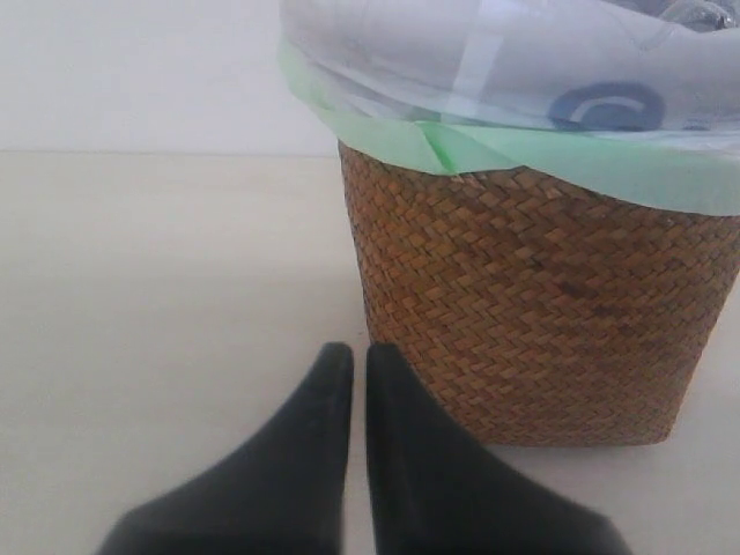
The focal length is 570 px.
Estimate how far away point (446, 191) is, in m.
0.228
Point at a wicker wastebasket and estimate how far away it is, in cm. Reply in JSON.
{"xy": [553, 306], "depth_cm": 24.7}
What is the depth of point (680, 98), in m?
0.177
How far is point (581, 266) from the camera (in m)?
0.231
